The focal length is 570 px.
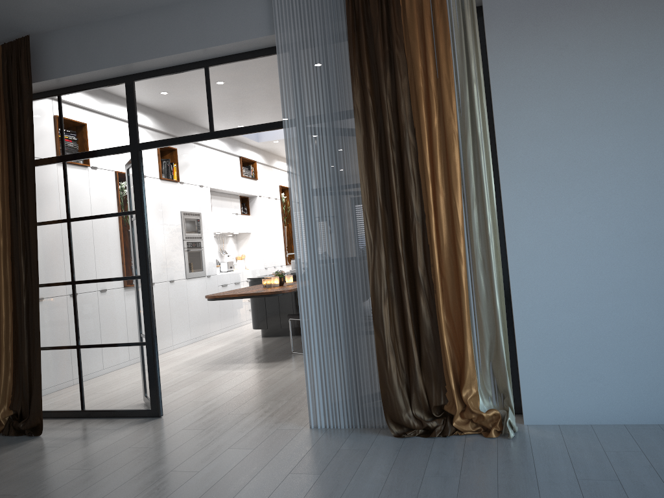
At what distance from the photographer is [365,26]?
12.2 ft

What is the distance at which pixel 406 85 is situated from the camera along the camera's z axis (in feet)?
12.0

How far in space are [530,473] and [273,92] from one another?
2.98m

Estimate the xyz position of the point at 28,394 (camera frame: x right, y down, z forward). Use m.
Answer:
(-2.29, 1.21, 4.33)

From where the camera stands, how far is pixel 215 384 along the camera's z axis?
5.50 metres

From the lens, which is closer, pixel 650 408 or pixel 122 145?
pixel 650 408

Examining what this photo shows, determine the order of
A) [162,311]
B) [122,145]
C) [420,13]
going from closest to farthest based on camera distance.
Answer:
[420,13] → [122,145] → [162,311]

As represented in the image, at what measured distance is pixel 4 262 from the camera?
448cm

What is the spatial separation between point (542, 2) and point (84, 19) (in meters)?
3.27

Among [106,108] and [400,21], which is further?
[106,108]

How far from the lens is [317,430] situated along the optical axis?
3779 millimetres

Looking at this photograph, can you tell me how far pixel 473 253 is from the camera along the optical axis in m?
3.54

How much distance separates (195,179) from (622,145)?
6.83 metres

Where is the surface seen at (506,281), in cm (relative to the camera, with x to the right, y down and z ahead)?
(114, 31, 377)

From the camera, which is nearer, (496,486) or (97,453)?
(496,486)

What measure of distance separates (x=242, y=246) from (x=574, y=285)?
28.3ft

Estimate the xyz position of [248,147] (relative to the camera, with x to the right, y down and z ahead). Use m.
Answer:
(-1.60, -1.66, 11.03)

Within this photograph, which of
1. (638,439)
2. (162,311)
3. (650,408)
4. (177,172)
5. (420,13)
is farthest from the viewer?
(177,172)

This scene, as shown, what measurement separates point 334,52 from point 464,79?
0.89m

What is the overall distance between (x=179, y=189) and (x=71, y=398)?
14.2 ft

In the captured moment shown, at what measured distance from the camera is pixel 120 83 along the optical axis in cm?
459

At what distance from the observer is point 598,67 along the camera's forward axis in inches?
135

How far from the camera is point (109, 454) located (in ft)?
12.1
